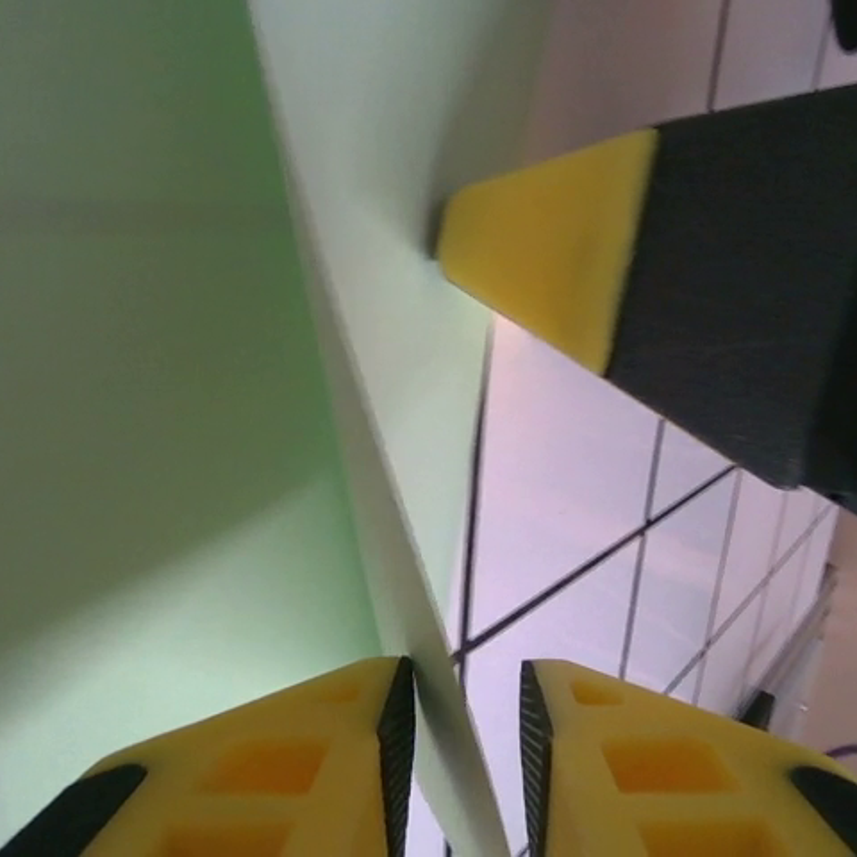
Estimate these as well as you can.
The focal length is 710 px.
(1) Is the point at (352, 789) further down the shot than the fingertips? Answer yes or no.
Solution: Yes
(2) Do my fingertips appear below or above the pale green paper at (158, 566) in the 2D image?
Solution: Below
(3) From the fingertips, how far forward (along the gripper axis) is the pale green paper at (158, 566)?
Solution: 1.3 cm
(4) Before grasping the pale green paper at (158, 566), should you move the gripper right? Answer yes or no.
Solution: No
